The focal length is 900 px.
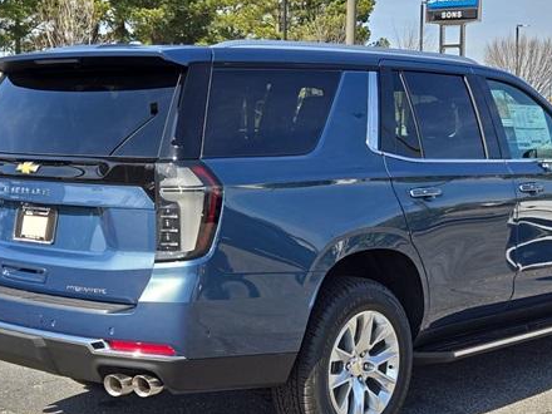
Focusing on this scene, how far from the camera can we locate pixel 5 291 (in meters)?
4.16

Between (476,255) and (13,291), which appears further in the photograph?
(476,255)

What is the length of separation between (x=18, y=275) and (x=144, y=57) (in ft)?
3.79

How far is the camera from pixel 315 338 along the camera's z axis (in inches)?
161

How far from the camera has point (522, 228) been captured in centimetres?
523

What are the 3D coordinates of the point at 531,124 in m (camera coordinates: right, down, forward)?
(1.61, -0.52, 5.65)

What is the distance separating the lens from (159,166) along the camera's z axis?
3740mm

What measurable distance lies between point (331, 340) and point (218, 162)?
1.00m

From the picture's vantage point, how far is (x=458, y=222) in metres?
4.77

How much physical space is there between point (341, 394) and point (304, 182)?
3.41ft

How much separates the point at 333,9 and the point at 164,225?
168 ft

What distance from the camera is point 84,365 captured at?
3800 millimetres

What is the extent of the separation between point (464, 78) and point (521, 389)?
74.7 inches

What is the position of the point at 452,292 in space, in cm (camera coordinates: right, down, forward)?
(94, 46, 480)

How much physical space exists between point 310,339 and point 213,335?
545 millimetres

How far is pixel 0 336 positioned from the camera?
4070 mm

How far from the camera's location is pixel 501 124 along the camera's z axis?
536 centimetres

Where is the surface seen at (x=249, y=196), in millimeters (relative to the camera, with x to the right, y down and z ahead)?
(-114, -45, 3823)

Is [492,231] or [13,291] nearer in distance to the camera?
[13,291]

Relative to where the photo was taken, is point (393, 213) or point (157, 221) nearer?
point (157, 221)

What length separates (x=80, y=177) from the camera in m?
3.92
